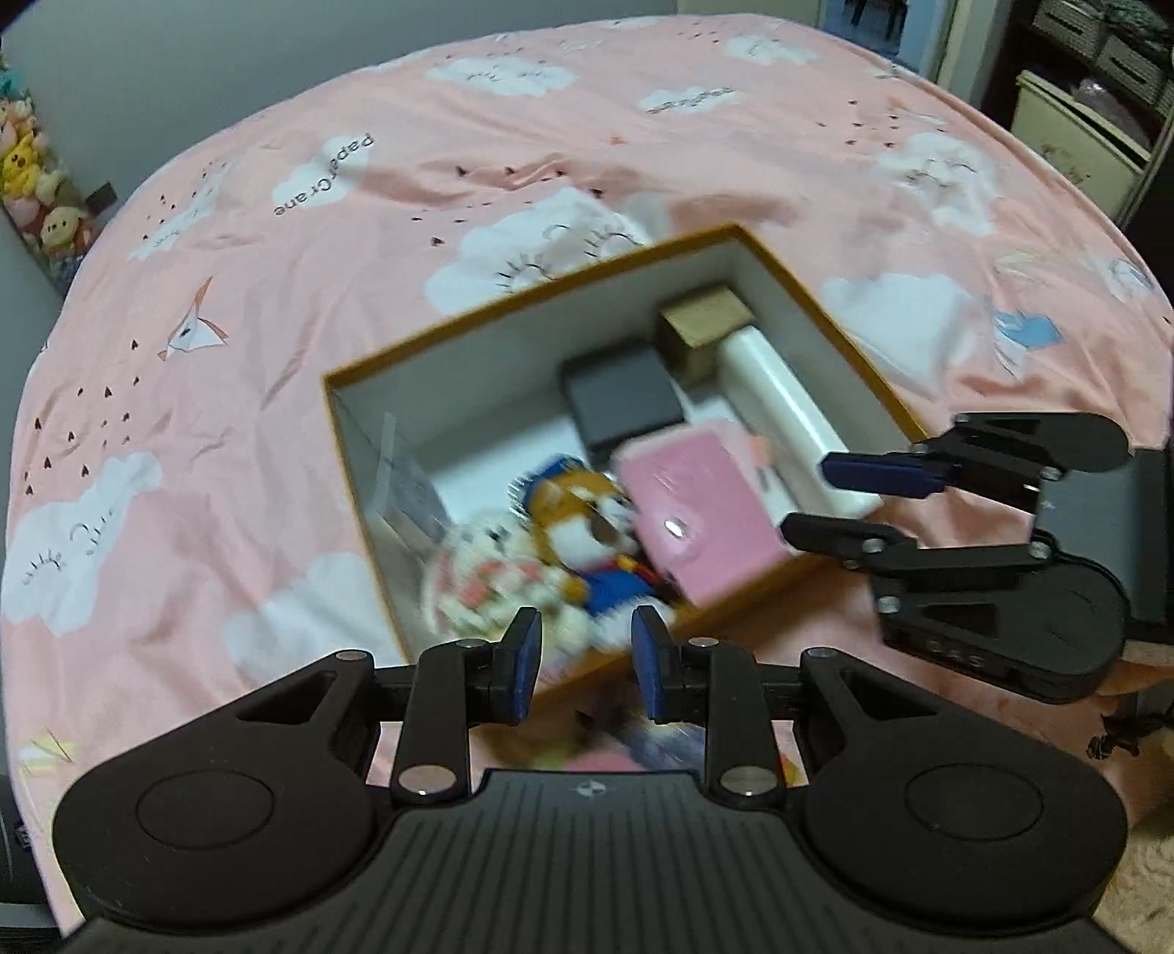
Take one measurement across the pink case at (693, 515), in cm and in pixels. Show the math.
True span ≈ 7.0 cm
Opposite edges: (642, 544), (749, 484)
Span in the image = √((749 - 642)² + (544 - 484)²) = 123 px
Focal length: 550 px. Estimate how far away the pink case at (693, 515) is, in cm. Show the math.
Depth = focal length · true span / span in the image = 550 · 7.0 / 123 = 31.3 cm
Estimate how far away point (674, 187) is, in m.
0.415
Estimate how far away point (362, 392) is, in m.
0.313
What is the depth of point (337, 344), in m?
0.450
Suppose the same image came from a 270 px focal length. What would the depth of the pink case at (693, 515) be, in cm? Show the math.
Depth = focal length · true span / span in the image = 270 · 7.0 / 123 = 15.4 cm
